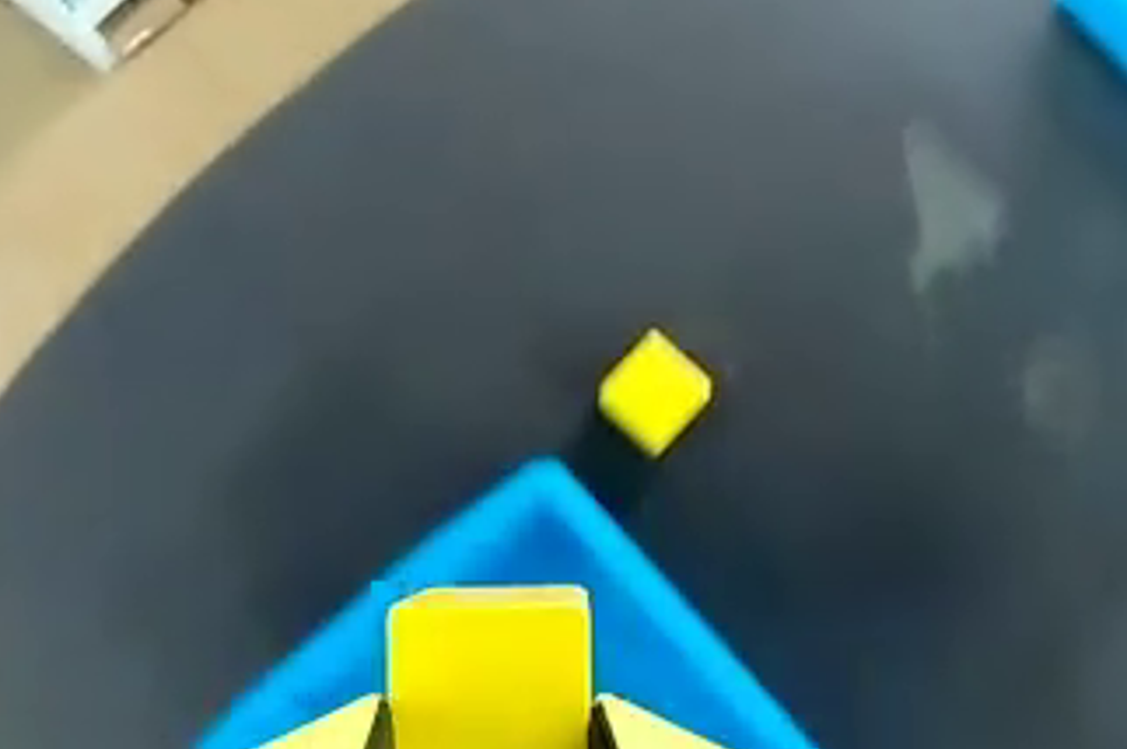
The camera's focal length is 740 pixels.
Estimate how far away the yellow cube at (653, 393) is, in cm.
27.3
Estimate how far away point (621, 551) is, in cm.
22.0
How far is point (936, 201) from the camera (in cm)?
27.8
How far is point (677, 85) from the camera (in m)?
0.30
